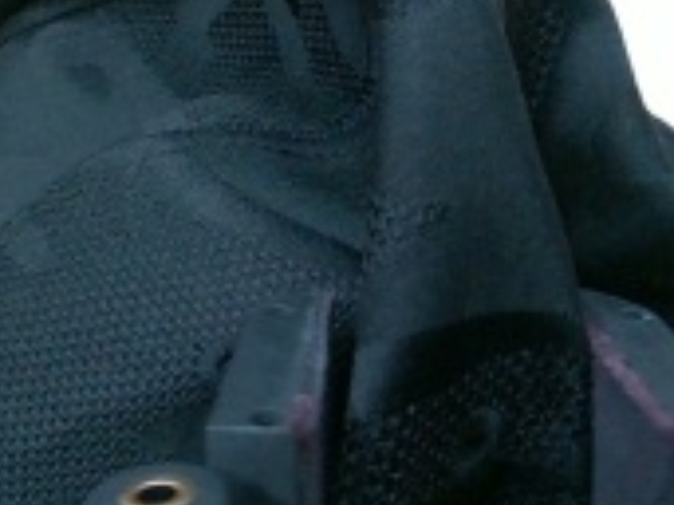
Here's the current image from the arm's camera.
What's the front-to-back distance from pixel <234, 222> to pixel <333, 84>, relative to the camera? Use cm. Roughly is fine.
Looks like 2 centimeters.
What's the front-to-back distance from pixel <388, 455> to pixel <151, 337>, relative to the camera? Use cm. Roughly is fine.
Looks like 2 centimeters.
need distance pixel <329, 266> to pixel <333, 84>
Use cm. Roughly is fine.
Looks like 4 centimeters.
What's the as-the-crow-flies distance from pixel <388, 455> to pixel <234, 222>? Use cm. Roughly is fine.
4 centimeters
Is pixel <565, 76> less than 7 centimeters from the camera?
No.
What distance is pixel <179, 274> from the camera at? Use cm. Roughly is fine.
That's 11 centimeters.
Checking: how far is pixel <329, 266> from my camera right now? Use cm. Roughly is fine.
It's roughly 10 centimeters from the lens.
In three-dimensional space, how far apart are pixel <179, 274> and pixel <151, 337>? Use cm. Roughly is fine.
Roughly 1 centimeter.
